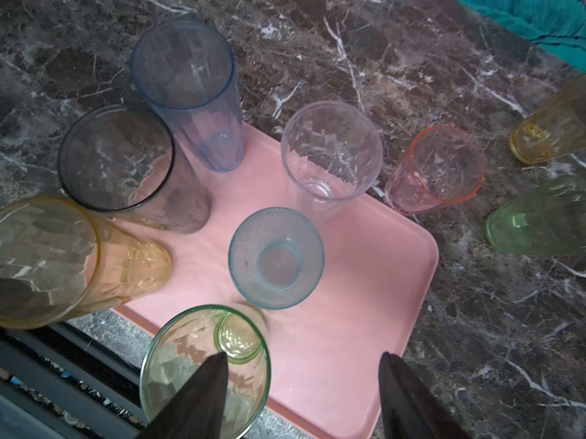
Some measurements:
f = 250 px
Does the salmon-pink tray at x=327, y=340 fall outside a 52 centimetres radius around the gripper's fingertips? Write 1 for yes and 0 for no.

0

If we drive the gripper forward 30 centimetres, do the fingertips stop short of the point where they'd be even with the tall bluish translucent tumbler at x=181, y=60? Write 1 for yes and 0 for no.

0

In the wrist camera image, does the salmon-pink tray at x=327, y=340 need to be moved right or left to be at the tall bluish translucent tumbler at x=181, y=60?

left

For reaching the tall bluish translucent tumbler at x=181, y=60, does the salmon-pink tray at x=327, y=340 go up or down in the picture?

up

